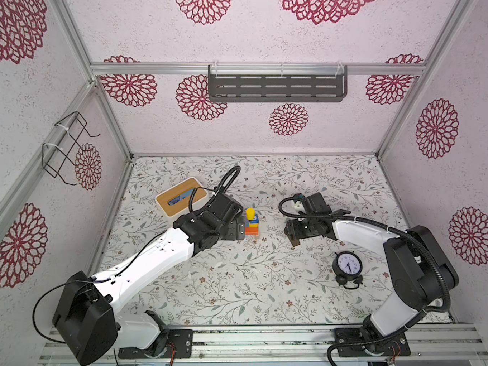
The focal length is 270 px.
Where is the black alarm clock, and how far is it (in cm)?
(347, 265), 87.5 cm
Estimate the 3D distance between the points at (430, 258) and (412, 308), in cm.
10.1
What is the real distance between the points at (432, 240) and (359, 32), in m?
0.706
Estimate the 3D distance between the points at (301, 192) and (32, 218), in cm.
90.1
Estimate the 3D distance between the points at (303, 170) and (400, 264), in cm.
73.0
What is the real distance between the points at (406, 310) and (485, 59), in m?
0.728
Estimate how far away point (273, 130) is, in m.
1.202
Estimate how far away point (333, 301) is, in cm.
83.3
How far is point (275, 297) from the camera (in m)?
0.838
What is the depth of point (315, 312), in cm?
81.5
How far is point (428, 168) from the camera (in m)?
0.982
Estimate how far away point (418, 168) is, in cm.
104.3
